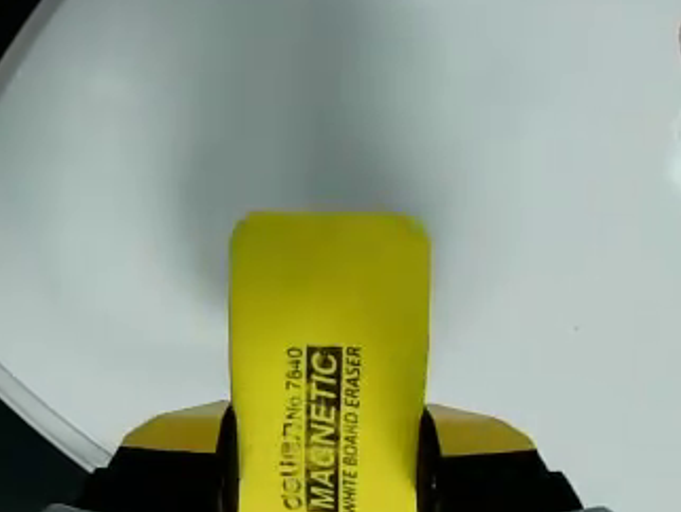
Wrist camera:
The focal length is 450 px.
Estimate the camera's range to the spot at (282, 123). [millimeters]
Estimated at 173 millimeters.

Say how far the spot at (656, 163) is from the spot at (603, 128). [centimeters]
Around 3.9 centimeters, point to point.

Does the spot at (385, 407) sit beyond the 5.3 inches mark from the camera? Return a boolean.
false

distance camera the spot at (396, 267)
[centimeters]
Looks like 10.0 centimeters.

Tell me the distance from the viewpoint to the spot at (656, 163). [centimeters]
It's 18.3 centimeters away.

